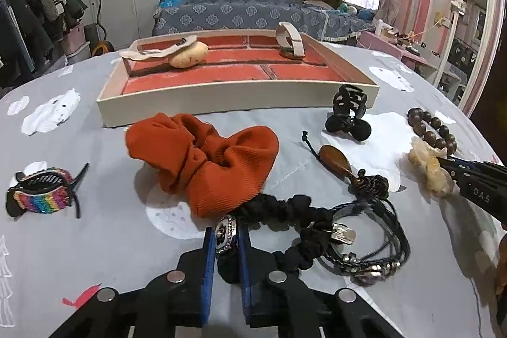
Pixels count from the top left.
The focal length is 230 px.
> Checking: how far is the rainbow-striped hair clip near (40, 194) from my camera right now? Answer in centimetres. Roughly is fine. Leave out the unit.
13
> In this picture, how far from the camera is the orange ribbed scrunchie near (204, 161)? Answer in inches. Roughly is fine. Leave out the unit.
5
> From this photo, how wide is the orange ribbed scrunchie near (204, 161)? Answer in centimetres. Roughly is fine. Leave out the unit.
8
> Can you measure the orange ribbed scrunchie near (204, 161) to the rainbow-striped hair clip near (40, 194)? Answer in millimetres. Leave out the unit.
135
